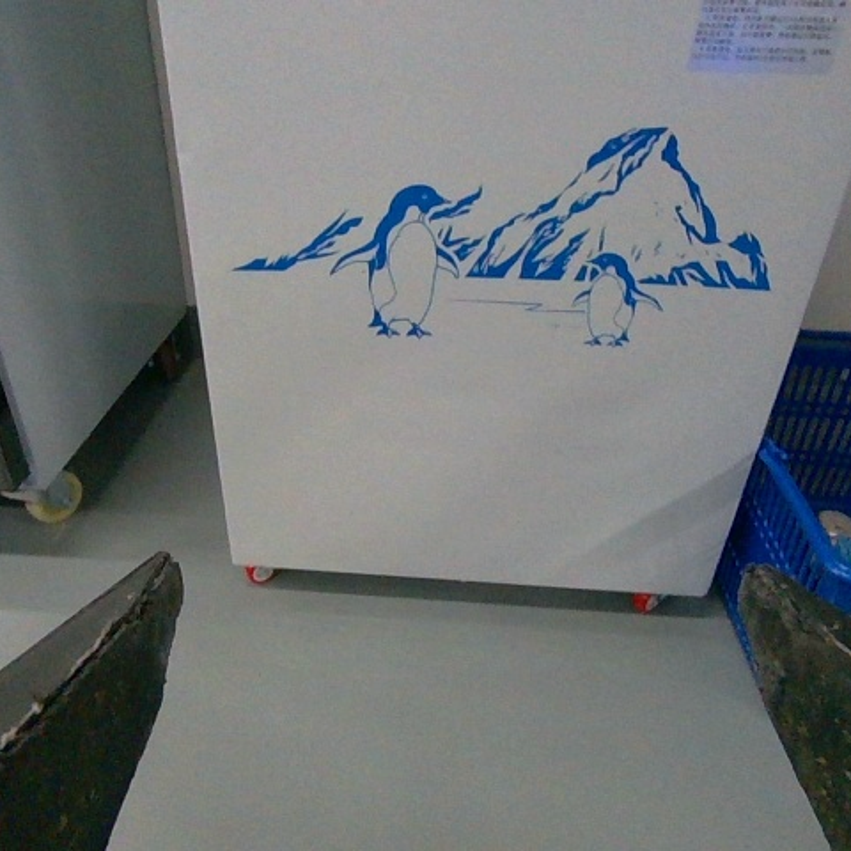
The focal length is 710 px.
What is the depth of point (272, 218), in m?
0.550
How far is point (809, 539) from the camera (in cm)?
58.1
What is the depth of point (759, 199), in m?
0.514
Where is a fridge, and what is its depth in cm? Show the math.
Position in the image: (507, 240)
Edges: (197, 297), (807, 297)
Size in the image = 807 − 197 = 610 px
Physical size ≈ 48.9 cm
Depth = focal length × physical size ÷ size in the image = 710 × 48.9 ÷ 610 = 56.9 cm
